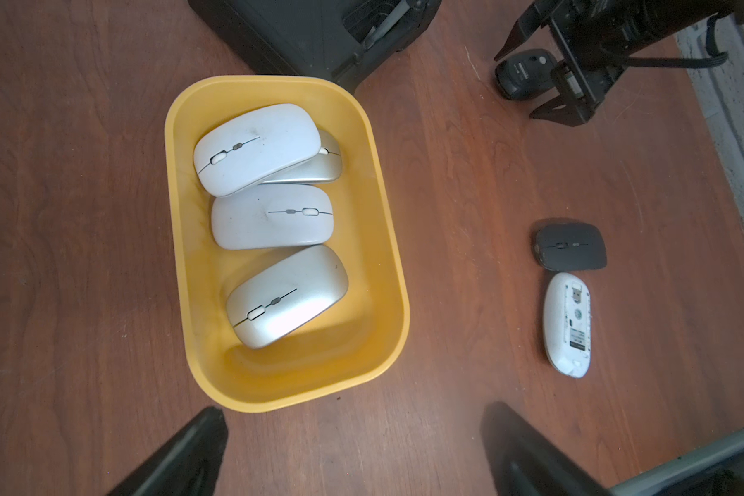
Does the white mouse near (268, 140) lie to the right of the claw here?
Answer:
No
Considering only the image, should the black mouse near (568, 245) be slid left or right to align with the gripper?
Answer:
Left
Which direction, right or left, would a robot push the black mouse near (568, 245) to get it to the silver mouse near (301, 286)?
Answer:
Left
